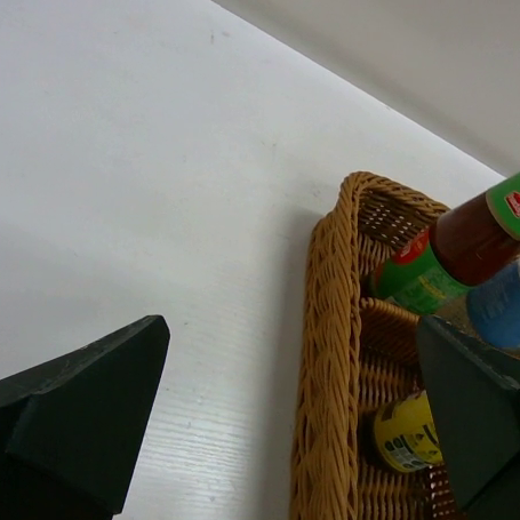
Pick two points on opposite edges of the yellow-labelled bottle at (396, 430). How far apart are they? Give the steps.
Actual size ~ 4.2 cm
Opposite edges: (389, 404), (408, 472)
Size in the image = sqrt((408 - 389)**2 + (472 - 404)**2) = 71 px
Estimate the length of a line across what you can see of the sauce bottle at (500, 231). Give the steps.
Actual size ~ 4.3 cm
Opposite edges: (475, 197), (517, 254)
Size in the image = sqrt((517 - 475)**2 + (254 - 197)**2) = 71 px
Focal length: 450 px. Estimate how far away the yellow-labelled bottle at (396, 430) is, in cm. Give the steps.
Depth = focal length * actual size / size in the image = 450 * 4.2 / 71 = 26.6 cm
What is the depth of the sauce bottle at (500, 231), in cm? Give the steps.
Depth = focal length * actual size / size in the image = 450 * 4.3 / 71 = 27.3 cm
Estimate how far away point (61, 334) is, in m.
0.237
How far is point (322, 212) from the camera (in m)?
0.395
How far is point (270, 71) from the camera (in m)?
0.461
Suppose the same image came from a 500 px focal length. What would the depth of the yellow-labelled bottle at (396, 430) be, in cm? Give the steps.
Depth = focal length * actual size / size in the image = 500 * 4.2 / 71 = 29.6 cm
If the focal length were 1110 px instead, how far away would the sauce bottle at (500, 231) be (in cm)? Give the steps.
Depth = focal length * actual size / size in the image = 1110 * 4.3 / 71 = 67.2 cm
